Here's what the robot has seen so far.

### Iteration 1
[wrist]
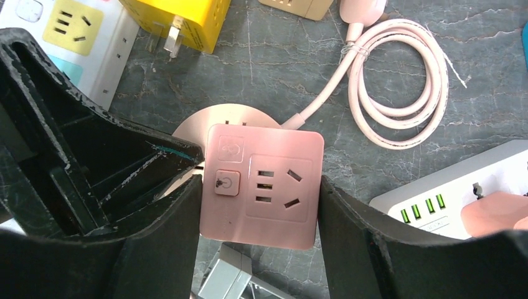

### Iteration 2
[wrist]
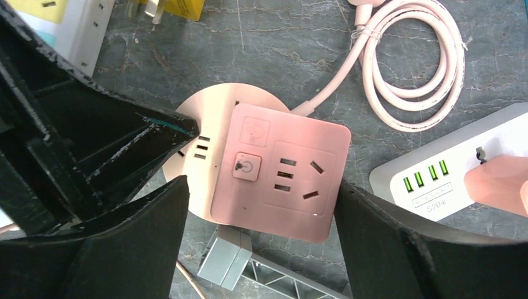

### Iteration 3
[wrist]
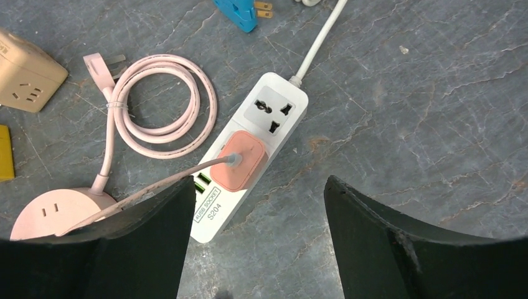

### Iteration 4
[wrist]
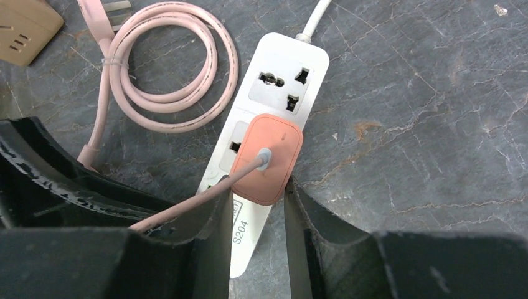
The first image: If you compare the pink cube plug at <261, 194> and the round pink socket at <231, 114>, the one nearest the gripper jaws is the pink cube plug.
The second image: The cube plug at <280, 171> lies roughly one inch from the fingertips.
